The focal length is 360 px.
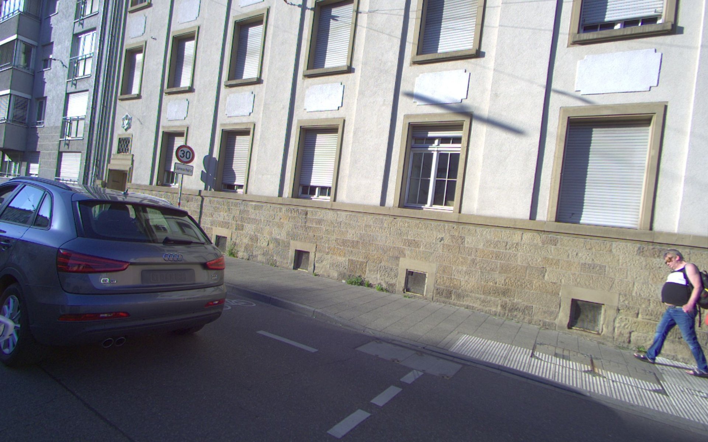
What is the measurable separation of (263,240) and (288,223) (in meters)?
1.02

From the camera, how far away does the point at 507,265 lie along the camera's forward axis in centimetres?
717

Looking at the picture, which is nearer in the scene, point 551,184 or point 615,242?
point 615,242

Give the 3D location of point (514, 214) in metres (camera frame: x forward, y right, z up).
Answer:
(7.20, 3.14, 0.32)

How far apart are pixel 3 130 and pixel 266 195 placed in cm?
1804

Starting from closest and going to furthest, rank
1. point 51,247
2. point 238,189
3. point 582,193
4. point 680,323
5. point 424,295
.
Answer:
point 51,247
point 680,323
point 582,193
point 424,295
point 238,189

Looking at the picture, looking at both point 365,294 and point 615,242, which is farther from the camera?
point 365,294

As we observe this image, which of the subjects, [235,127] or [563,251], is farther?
[235,127]

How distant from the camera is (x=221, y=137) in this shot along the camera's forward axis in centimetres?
1173

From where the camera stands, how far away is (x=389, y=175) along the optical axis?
864 cm

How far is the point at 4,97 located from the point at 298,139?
63.9 feet

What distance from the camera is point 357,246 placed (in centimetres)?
885

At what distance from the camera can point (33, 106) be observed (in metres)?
19.2

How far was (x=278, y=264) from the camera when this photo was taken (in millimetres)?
10065

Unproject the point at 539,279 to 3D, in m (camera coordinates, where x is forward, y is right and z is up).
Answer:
(6.87, 3.47, -0.87)

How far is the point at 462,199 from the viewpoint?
7756 mm

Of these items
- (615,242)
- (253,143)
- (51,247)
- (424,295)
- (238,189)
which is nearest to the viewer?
(51,247)

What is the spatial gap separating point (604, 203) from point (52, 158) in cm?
2214

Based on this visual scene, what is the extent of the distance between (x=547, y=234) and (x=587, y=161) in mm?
1538

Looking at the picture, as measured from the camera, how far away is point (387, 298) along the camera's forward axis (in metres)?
7.78

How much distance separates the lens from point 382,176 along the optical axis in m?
8.69

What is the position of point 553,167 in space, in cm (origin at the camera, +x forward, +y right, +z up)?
(693, 377, 116)

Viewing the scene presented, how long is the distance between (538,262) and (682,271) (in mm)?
2043
